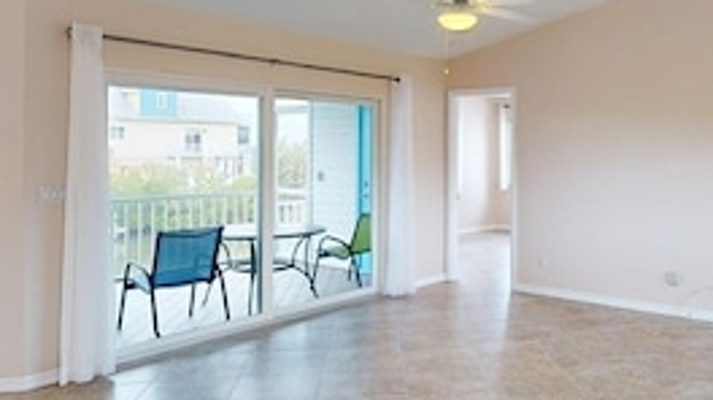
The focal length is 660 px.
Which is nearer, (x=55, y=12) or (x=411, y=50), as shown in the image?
(x=55, y=12)

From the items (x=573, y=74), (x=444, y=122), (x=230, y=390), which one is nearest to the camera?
(x=230, y=390)

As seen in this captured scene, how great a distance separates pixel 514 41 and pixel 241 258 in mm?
3504

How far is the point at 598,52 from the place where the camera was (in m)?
6.17

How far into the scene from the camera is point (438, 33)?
6374 millimetres

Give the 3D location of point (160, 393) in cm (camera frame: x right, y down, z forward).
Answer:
(-113, 117, 454)

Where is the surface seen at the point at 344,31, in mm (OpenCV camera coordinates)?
(-54, -1538, 6032)

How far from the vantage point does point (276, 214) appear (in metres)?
6.21

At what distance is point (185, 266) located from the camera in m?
5.49

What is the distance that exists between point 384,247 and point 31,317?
3284 mm

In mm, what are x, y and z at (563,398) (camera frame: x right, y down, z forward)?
(1303, 1220, 4024)

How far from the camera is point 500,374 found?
452 centimetres

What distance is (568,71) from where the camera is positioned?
642 cm

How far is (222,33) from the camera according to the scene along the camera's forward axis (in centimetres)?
548

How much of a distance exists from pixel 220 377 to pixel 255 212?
1.62 metres

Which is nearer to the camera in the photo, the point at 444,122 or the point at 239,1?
the point at 239,1

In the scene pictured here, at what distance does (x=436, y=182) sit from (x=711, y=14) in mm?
3450

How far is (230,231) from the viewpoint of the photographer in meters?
5.97

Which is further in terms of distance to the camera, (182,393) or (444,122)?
(444,122)

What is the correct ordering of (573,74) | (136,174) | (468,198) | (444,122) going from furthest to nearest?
1. (468,198)
2. (444,122)
3. (573,74)
4. (136,174)

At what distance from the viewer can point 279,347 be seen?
5402 millimetres

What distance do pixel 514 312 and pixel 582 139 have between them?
1848 millimetres

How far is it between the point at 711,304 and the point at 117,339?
4.80 metres
